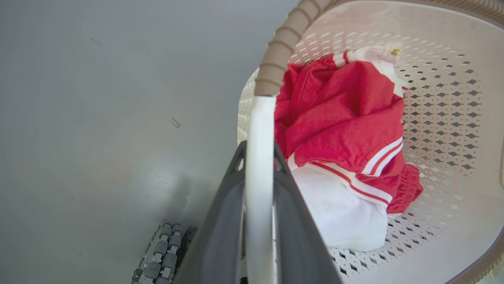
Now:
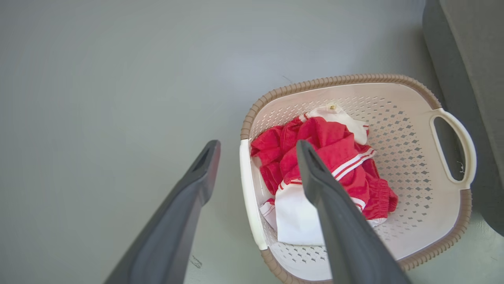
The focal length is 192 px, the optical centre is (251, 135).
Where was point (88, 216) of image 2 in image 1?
[76, 97]
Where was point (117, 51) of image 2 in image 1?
out of view
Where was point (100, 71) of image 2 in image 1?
out of view
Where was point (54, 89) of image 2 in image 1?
out of view
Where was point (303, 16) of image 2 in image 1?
out of view
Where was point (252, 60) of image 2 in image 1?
out of view
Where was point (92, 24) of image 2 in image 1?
out of view
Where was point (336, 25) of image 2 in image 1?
out of view
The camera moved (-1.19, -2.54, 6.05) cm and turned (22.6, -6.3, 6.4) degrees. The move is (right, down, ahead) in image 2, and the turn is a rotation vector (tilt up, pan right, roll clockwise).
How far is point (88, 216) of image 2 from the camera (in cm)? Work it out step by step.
Same point in image 1: (76, 97)
Lens distortion: too large to triangulate
Depth by eye ≈ 28.9 cm
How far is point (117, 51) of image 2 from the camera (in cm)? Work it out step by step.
Same point in image 1: out of view, so can't triangulate
Depth by eye ≈ 35.5 cm
